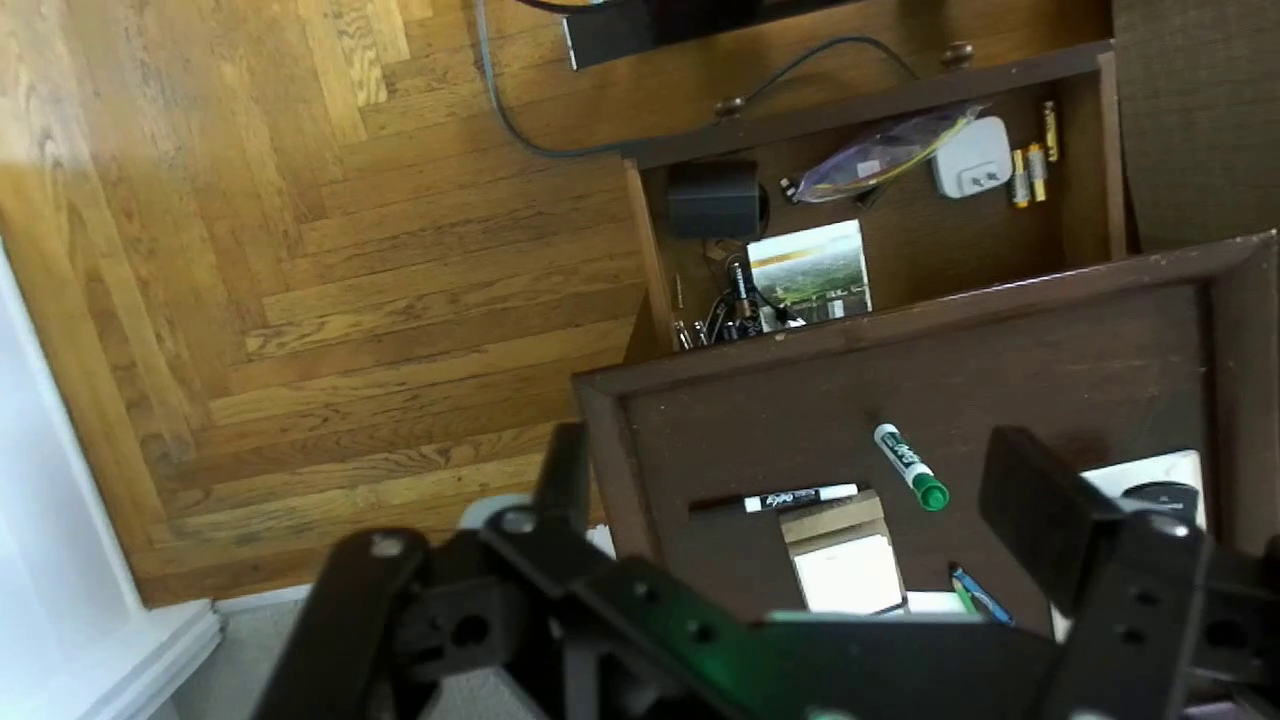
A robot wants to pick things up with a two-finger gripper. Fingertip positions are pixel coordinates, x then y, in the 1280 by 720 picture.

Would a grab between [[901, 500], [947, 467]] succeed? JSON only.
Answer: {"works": true}

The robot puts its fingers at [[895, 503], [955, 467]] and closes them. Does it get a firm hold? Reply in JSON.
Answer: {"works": true}

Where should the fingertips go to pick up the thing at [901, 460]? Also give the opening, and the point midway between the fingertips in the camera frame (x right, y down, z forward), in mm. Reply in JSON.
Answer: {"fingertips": [[896, 494], [944, 462]], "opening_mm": 38, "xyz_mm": [185, 78, 494]}

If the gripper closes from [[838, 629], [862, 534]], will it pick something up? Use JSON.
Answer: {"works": false, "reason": "finger_hits_object"}

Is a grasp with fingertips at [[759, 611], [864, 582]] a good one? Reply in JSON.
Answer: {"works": false, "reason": "finger_hits_object"}

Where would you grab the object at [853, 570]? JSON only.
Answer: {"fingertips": [[788, 567], [895, 539]]}

